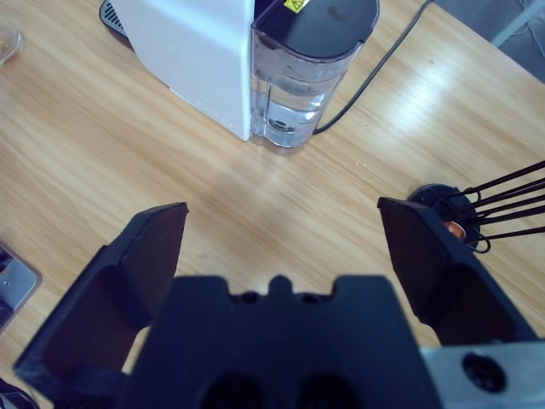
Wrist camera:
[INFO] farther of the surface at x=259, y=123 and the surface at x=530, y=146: surface at x=530, y=146
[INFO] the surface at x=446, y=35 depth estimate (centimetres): 42
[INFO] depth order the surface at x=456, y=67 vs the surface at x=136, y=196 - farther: surface at x=456, y=67
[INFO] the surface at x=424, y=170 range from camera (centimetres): 36
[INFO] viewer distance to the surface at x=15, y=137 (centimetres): 30
